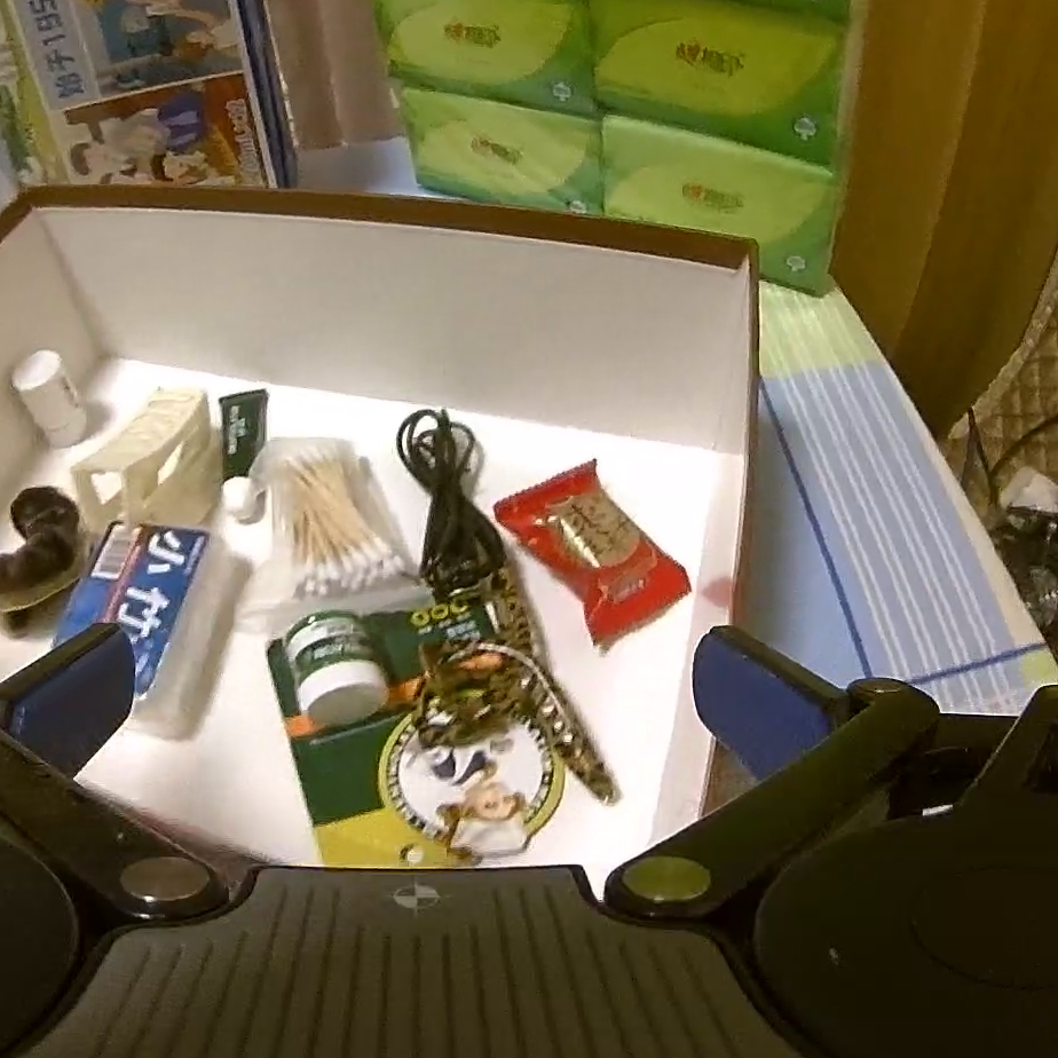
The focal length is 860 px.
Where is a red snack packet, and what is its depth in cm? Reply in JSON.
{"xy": [590, 546], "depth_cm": 32.0}
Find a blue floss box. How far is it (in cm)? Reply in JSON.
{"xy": [155, 609], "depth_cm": 31.6}
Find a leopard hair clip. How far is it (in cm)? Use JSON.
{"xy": [521, 666], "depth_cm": 31.0}
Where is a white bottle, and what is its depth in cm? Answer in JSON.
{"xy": [52, 397], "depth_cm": 40.3}
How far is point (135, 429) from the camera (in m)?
0.366
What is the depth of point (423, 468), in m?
0.374
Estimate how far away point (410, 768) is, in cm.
29.2
